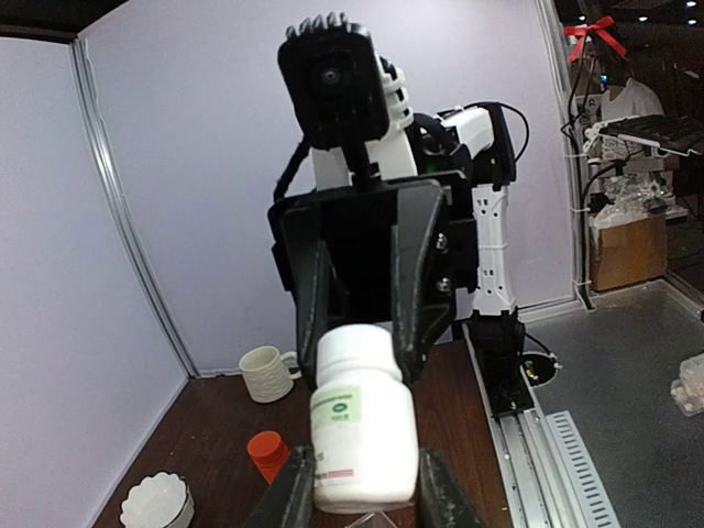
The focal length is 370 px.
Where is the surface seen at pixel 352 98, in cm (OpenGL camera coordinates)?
(-0.4, 6.6, -12.8)

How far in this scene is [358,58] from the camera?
0.12m

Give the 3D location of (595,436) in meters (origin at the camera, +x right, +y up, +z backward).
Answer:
(0.338, -0.233, -0.431)

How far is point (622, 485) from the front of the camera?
0.34m

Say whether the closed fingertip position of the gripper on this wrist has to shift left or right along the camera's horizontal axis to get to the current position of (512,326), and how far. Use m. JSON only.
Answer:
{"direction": "right", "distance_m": 0.222}

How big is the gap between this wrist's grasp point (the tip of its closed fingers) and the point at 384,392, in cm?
2.3

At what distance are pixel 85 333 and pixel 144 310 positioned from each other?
0.21 m

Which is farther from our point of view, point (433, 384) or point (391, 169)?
point (433, 384)

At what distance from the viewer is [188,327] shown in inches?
35.52

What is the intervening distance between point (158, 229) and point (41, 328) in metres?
0.38

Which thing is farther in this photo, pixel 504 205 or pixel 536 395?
pixel 536 395

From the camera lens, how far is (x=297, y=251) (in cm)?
14.4

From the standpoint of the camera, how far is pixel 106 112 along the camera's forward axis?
27.63 inches

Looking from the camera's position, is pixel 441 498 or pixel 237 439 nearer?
pixel 441 498

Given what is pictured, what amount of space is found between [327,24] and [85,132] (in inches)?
36.47

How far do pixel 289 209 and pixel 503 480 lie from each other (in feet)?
1.51

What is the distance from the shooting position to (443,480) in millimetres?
75

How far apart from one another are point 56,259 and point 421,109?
2.625ft

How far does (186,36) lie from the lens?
62.9 centimetres

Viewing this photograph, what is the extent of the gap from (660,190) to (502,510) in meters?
0.80

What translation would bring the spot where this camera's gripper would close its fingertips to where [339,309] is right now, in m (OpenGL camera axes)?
(-0.012, 0.037, -0.076)

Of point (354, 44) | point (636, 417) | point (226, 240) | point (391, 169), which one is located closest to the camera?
point (354, 44)

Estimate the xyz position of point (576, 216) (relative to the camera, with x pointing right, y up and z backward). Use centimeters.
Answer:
(45.4, 12.5, -69.1)

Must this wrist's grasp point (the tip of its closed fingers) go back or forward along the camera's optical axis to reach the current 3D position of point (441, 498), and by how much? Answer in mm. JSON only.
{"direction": "back", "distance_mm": 26}

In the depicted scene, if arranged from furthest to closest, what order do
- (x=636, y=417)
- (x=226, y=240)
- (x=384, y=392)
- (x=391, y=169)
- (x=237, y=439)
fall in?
(x=226, y=240)
(x=237, y=439)
(x=636, y=417)
(x=391, y=169)
(x=384, y=392)

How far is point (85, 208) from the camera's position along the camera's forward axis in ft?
2.24

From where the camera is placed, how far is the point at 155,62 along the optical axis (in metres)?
0.65
